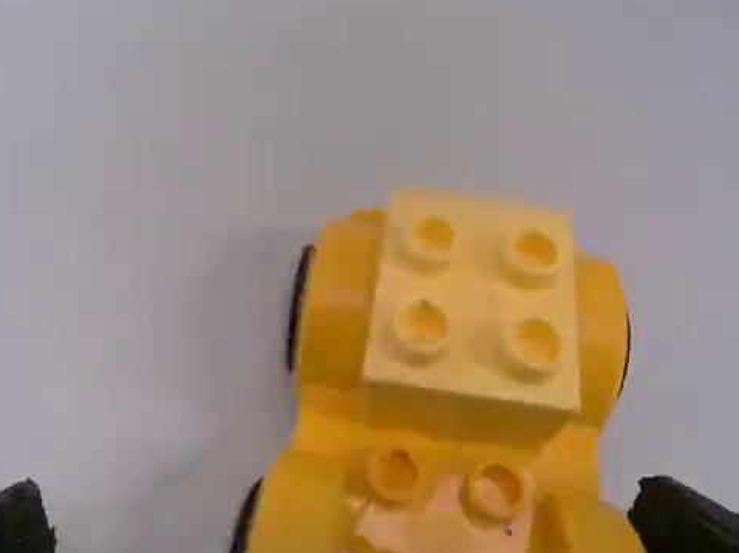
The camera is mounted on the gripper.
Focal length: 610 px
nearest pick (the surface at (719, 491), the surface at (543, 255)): the surface at (543, 255)
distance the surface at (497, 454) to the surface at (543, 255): 1.3 inches
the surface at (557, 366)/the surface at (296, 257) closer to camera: the surface at (557, 366)
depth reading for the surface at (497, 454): 3.7 inches
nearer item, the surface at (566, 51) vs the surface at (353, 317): the surface at (353, 317)
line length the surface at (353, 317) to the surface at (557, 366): 1.3 inches
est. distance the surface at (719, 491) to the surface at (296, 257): 4.0 inches
